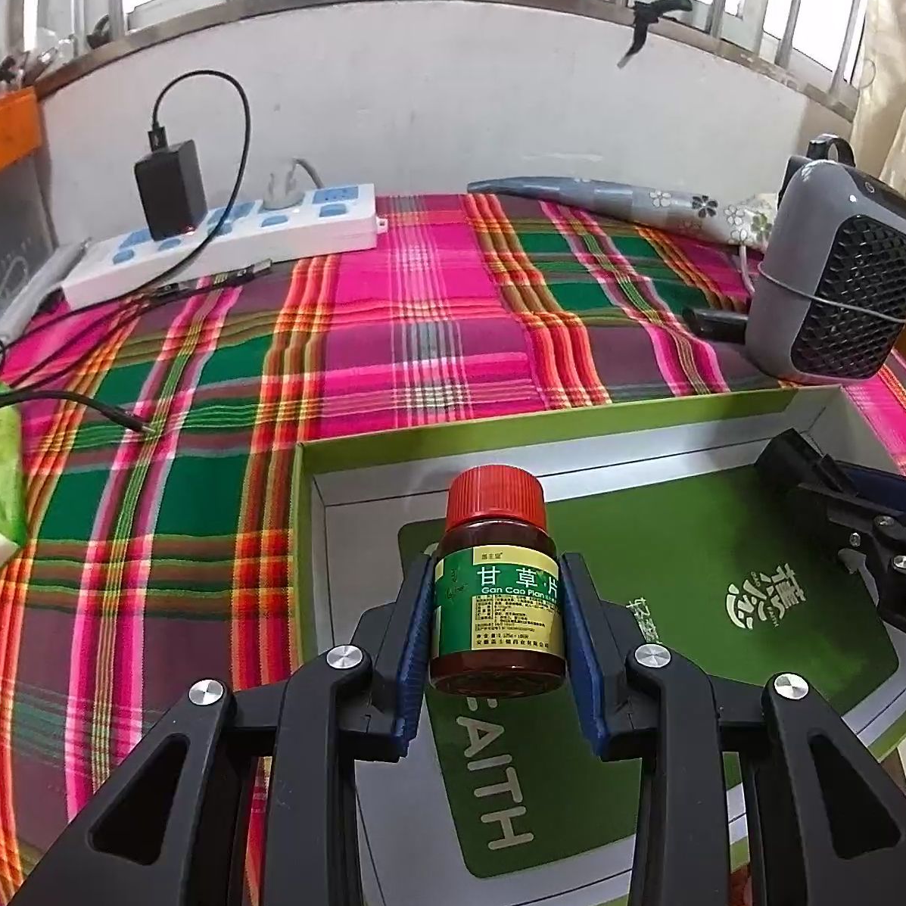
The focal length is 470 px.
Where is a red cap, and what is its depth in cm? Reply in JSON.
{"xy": [487, 491], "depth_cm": 12.1}
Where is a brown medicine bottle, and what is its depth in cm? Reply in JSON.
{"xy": [499, 645], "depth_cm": 9.1}
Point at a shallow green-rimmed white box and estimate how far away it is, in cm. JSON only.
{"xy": [499, 815], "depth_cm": 9.9}
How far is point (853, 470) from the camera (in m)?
0.16
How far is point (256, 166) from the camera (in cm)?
38.7
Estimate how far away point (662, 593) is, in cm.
14.8
